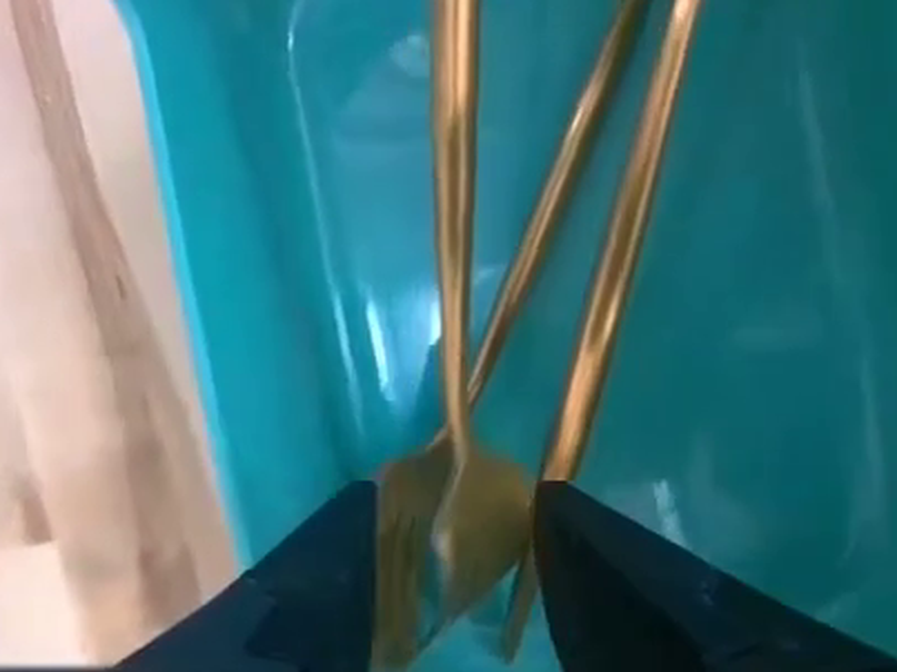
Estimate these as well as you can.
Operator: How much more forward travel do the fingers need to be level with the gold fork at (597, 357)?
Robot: 4 centimetres.
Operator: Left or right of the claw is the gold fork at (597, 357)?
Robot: Right.
